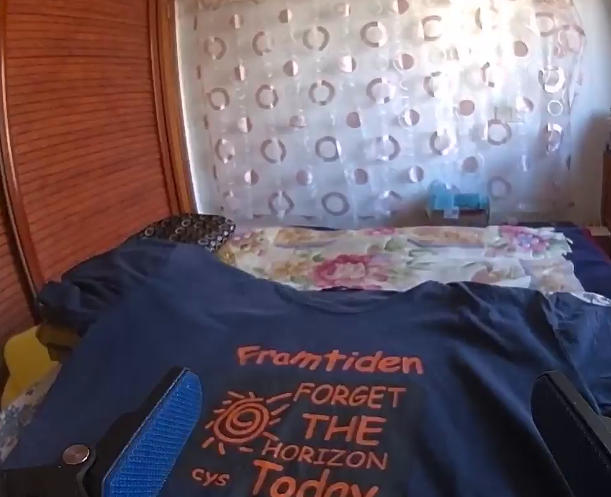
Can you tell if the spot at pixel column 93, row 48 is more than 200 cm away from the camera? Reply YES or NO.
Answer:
NO
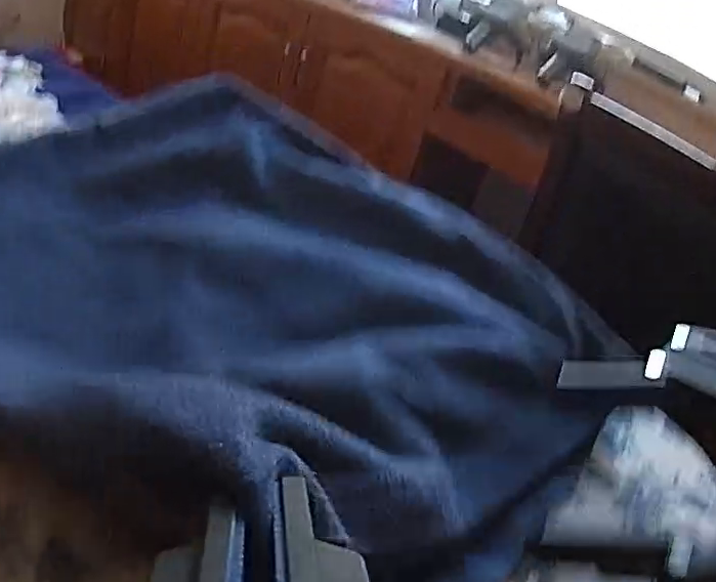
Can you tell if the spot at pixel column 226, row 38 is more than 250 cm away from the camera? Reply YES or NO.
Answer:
NO
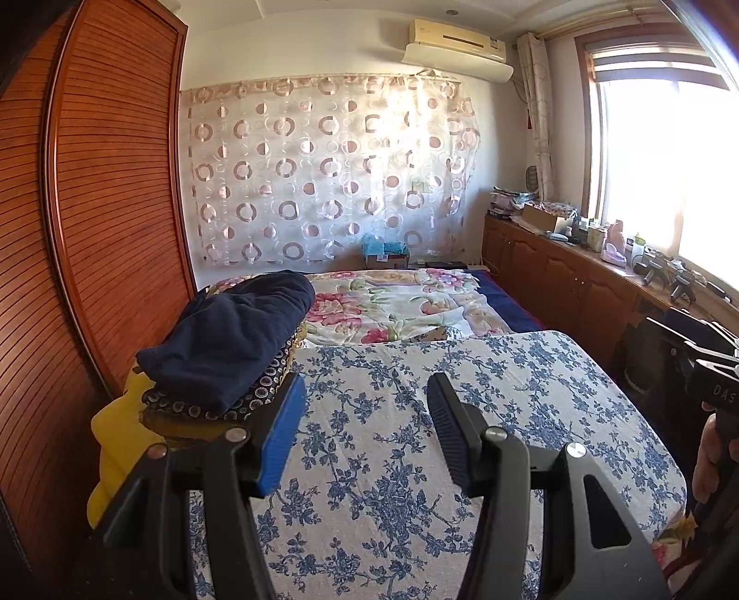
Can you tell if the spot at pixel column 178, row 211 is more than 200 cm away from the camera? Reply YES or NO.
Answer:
NO
